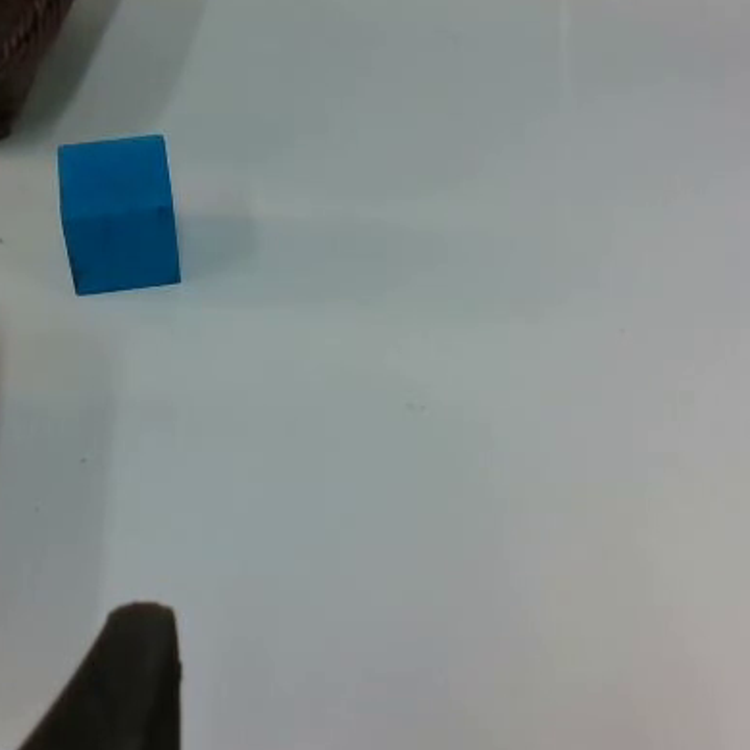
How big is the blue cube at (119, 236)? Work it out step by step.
Actual span ~ 6.8 cm
Opposite edges: (109, 139), (126, 290)
Apparent span = sqrt((126 - 109)**2 + (290 - 139)**2) = 152 px
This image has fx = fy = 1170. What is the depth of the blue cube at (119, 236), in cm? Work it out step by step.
Distance = focal length * actual span / apparent span = 1170 * 6.8 / 152 = 52.3 cm
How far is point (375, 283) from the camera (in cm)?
53.4
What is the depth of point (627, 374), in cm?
49.3
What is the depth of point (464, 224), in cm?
55.6
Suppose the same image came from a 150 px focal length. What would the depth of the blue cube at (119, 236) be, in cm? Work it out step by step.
Distance = focal length * actual span / apparent span = 150 * 6.8 / 152 = 6.7 cm
